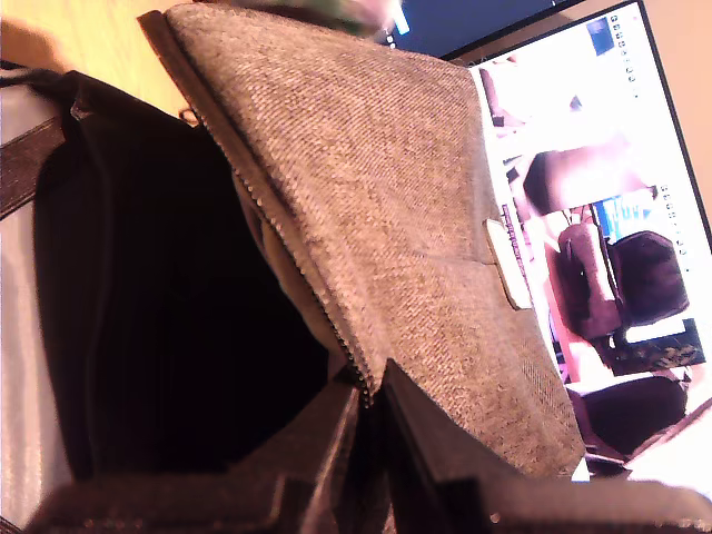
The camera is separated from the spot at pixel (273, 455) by 8.4cm.
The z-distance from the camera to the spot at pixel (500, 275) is 20.8cm.
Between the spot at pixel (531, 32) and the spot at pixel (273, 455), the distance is 56.5cm.
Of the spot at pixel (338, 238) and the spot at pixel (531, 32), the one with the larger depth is the spot at pixel (531, 32).
